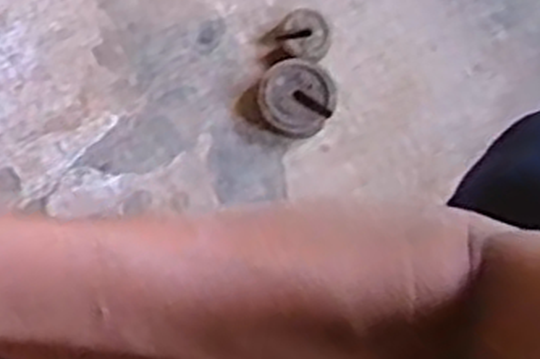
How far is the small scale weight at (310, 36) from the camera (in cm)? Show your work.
Opposite edges: (273, 30), (330, 30)
Real size ≈ 5.2 cm
Size in the image = 330 - 273 = 57 px
Focal length ≈ 940 px
Distance from the camera = focal length × real size / size in the image = 940 × 5.2 / 57 = 85.8 cm
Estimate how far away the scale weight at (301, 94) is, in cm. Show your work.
Opposite edges: (255, 99), (337, 99)
Real size ≈ 7.3 cm
Size in the image = 337 - 255 = 82 px
Distance from the camera = focal length × real size / size in the image = 940 × 7.3 / 82 = 83.7 cm
